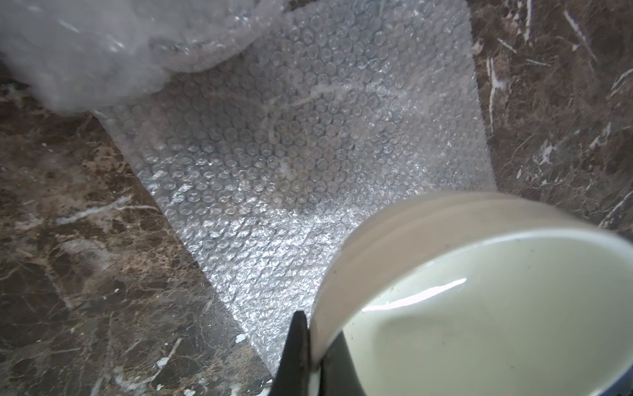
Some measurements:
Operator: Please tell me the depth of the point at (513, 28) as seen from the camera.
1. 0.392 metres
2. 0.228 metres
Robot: 2
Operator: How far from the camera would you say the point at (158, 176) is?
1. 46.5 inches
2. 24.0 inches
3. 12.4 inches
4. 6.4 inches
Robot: 4
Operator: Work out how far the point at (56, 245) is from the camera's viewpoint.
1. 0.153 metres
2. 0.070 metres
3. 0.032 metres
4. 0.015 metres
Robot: 1
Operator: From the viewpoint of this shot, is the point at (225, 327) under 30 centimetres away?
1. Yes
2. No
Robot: 1
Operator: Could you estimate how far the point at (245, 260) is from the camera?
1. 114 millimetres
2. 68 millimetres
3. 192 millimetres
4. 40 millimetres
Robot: 3
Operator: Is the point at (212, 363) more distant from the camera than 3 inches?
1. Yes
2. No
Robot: 1
